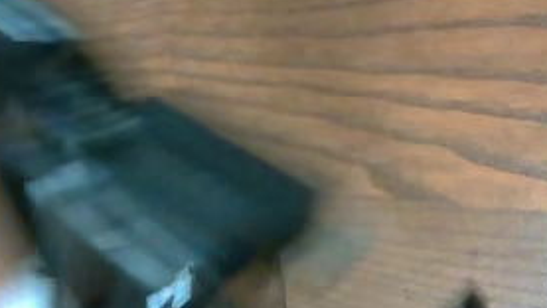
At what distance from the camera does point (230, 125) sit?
1.069ft

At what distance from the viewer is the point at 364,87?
0.813 ft

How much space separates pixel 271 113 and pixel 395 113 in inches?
3.02

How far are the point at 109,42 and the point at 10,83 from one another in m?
0.274

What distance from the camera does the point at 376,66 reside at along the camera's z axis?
241mm

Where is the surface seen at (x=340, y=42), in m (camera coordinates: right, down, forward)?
(0.027, -0.045, 0.255)

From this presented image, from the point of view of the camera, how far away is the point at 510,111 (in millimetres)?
195

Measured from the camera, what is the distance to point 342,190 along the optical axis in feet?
0.871

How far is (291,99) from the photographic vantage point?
286mm

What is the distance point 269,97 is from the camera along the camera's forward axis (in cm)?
29.8

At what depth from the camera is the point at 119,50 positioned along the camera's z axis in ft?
1.360

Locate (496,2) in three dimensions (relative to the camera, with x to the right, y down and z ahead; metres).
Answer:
(0.071, -0.048, 0.193)

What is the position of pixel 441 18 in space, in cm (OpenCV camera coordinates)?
(5.8, -4.6, 21.2)

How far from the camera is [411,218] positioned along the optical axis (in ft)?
0.777

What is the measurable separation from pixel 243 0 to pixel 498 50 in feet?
0.471
